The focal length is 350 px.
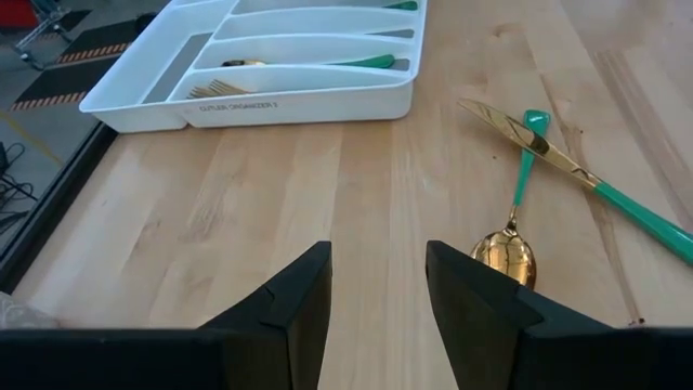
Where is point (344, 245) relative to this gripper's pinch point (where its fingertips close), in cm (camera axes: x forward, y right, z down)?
(15.9, -1.3, 1.6)

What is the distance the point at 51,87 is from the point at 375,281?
334.6 cm

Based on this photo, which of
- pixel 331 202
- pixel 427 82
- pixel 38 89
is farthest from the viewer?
pixel 38 89

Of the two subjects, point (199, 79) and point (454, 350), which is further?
point (199, 79)

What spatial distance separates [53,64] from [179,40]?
10.715 feet

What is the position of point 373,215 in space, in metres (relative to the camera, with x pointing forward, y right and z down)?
(0.279, 0.019, 0.013)

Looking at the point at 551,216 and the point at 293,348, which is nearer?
the point at 293,348

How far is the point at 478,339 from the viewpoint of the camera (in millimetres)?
73

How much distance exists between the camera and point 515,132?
0.279m

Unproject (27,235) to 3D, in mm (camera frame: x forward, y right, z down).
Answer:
(340, -316, 36)

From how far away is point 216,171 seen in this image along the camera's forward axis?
35.3cm

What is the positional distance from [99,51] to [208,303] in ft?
11.189

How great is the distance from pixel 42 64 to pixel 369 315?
12.690ft

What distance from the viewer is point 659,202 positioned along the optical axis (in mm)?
232

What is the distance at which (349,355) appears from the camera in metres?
0.219

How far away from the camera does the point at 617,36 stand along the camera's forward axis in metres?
0.337

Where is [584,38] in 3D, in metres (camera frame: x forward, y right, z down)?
(0.346, 0.234, -0.160)

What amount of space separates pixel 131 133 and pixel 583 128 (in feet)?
1.582

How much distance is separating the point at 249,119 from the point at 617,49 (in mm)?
364

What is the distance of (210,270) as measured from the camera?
28.3 centimetres

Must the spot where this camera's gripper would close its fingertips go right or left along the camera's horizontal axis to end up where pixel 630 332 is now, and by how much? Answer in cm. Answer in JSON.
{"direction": "right", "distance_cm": 2.1}

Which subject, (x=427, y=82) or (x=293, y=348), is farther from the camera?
(x=427, y=82)

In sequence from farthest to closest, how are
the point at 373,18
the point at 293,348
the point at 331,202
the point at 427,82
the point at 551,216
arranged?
the point at 373,18 → the point at 427,82 → the point at 331,202 → the point at 551,216 → the point at 293,348

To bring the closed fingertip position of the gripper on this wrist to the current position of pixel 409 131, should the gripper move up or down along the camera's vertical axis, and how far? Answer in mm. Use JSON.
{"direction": "up", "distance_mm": 81}

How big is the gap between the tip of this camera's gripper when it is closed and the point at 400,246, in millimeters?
151

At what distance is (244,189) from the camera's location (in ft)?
1.079

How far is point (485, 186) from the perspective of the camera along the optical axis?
270 mm
